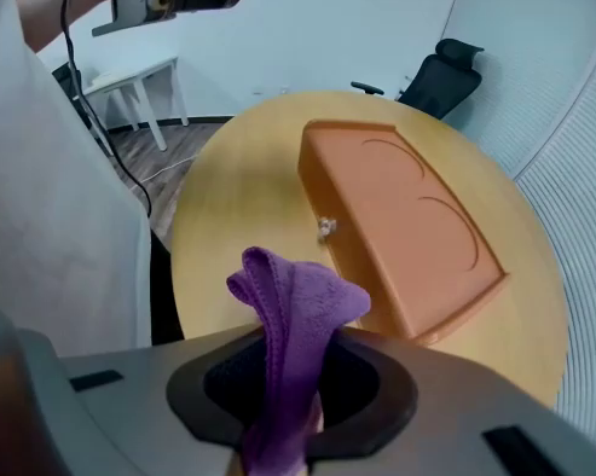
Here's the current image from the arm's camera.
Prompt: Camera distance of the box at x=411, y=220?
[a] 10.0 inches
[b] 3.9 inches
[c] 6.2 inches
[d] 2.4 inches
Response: [c] 6.2 inches

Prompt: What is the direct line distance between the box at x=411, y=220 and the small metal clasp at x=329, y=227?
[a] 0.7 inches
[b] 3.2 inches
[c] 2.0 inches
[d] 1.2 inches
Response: [b] 3.2 inches

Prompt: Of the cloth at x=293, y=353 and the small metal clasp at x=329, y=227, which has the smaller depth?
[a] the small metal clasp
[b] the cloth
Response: [b] the cloth

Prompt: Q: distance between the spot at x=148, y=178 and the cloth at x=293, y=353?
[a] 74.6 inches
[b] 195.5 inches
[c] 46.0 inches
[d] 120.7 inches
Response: [a] 74.6 inches

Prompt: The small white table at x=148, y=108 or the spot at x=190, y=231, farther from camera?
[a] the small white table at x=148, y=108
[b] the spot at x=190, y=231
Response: [a] the small white table at x=148, y=108

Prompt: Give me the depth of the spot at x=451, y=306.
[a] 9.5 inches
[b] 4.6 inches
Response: [b] 4.6 inches

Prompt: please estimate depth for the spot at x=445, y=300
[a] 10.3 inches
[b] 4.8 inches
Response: [b] 4.8 inches

